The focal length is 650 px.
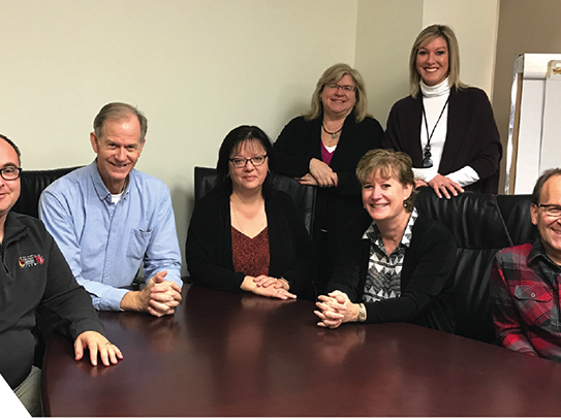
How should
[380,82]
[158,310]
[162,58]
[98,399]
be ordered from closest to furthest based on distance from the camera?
[98,399] → [158,310] → [162,58] → [380,82]

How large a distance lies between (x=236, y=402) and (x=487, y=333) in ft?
4.85

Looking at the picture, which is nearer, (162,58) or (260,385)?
(260,385)

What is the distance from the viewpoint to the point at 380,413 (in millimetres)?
1421

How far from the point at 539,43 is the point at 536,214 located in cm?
269

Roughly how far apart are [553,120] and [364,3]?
154cm

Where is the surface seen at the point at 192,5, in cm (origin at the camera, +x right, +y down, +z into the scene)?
(-49, -115, 364)

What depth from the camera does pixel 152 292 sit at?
214 cm

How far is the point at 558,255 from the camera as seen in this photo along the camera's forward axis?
2.08 metres

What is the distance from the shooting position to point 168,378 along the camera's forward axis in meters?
1.61

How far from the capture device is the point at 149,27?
11.4 ft

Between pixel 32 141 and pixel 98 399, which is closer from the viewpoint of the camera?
pixel 98 399

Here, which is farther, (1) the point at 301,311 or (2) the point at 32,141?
(2) the point at 32,141

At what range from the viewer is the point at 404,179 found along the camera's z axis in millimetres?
2442

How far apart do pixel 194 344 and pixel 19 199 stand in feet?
4.25

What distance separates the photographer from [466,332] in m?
2.65

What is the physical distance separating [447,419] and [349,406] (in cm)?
22

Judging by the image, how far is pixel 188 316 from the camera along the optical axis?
7.02ft

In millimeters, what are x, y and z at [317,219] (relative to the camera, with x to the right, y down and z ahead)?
(198, 49, 3428)

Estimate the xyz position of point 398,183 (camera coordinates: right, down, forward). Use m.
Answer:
(0.44, -0.10, 2.41)

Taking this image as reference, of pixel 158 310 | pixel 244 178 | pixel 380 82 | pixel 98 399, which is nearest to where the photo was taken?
pixel 98 399

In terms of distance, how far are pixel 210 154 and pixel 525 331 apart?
2251 mm

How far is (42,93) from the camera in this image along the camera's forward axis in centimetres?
313
